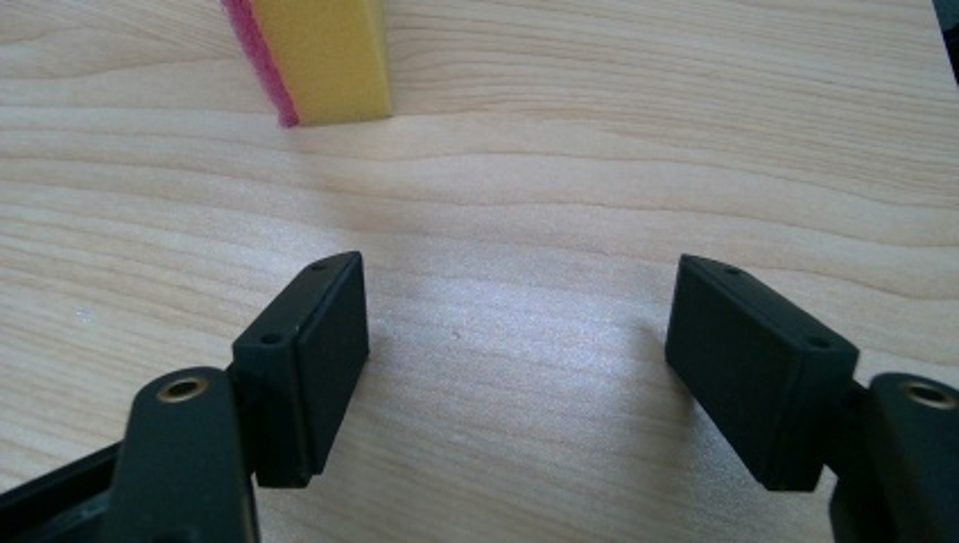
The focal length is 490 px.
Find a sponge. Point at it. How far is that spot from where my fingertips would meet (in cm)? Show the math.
Where the fingertips would meet: at (517, 300), depth ≈ 11.2 cm
Sponge: at (322, 57), depth ≈ 11.8 cm
Ahead = object depth - fingertip depth = 11.8 - 11.2 = 0.6 cm
Right of the fingertips ≈ -4.6 cm
Down from the fingertips ≈ -5.8 cm
Total distance = √(ahead² + right² + down²) = √(0.6² + (-4.6)² + (-5.8)²) = 7.4 cm
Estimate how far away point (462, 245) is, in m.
0.120
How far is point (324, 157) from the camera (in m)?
0.133
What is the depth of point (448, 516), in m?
0.093
